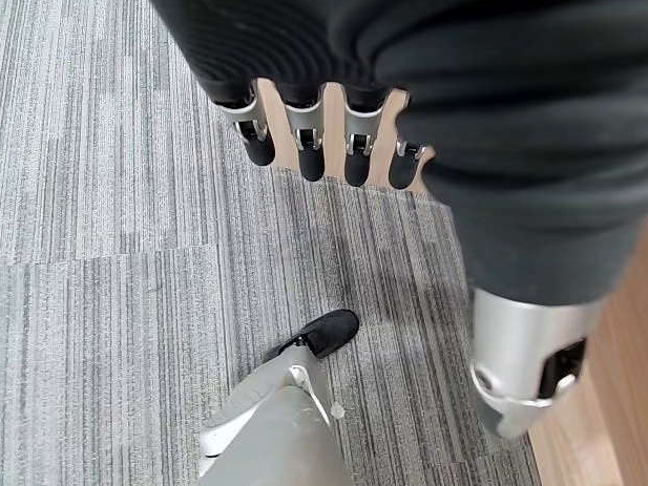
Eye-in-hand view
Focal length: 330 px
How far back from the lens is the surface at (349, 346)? 56 cm
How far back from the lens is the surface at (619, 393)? 49 cm
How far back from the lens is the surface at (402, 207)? 64 cm
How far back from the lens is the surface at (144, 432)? 49 cm
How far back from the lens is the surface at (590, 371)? 50 cm
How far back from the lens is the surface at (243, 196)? 62 cm
